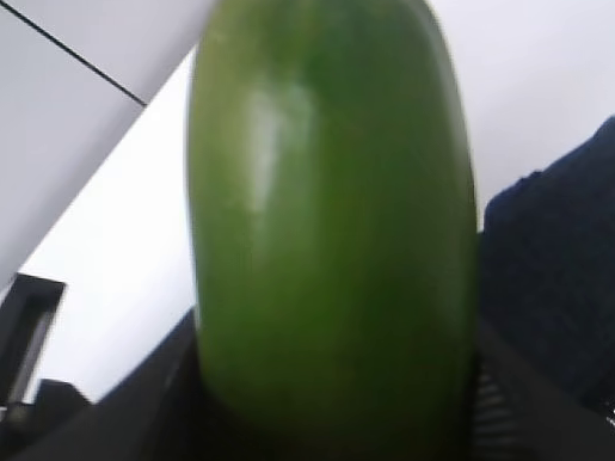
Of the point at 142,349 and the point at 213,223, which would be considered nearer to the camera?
the point at 213,223

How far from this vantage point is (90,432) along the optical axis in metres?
0.075

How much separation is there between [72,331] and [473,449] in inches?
19.62

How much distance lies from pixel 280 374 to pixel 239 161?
3.1 cm

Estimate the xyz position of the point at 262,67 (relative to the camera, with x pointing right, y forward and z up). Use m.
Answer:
(-0.006, 0.077, 0.021)

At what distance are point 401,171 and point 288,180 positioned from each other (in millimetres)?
15

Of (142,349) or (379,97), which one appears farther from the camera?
(142,349)

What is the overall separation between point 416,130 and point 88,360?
483 mm

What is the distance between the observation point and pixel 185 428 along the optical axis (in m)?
0.088

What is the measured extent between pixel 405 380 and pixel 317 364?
0.044ft

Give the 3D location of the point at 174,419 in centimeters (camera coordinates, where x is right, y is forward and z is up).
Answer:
(-1.8, 8.2, -2.6)

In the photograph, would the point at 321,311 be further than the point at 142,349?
No

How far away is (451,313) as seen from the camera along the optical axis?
88mm

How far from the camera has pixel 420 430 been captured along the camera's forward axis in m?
0.089

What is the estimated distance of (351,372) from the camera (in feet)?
0.273

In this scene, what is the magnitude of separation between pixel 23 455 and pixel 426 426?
0.179 feet

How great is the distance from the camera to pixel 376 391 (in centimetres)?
8.5

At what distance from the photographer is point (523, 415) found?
76 millimetres

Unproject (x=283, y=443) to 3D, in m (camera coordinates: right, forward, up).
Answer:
(-0.003, 0.089, -0.032)

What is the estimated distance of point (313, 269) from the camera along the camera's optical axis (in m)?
0.079

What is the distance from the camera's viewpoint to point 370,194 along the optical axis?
0.077 metres
